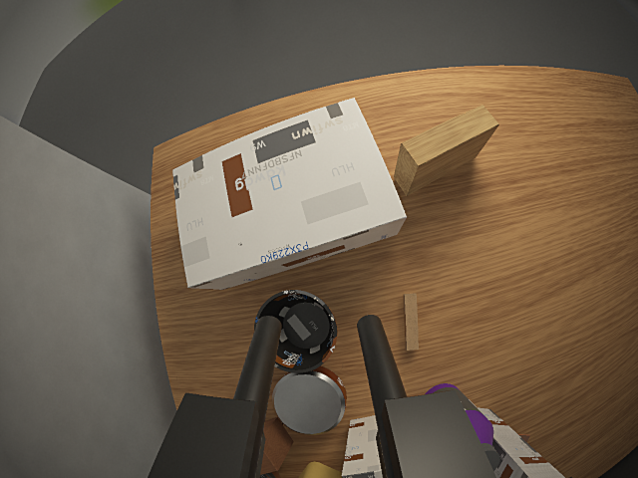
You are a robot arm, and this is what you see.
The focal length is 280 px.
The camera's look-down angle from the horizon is 76 degrees.
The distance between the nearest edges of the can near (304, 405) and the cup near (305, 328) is 1.0 centimeters.
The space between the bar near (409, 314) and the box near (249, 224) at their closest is 7.0 centimeters.
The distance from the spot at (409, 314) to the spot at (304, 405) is 15.8 centimeters.
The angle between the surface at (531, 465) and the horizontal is 90 degrees.
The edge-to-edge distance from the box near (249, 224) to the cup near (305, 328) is 2.9 centimeters.
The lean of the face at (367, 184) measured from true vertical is 90 degrees.
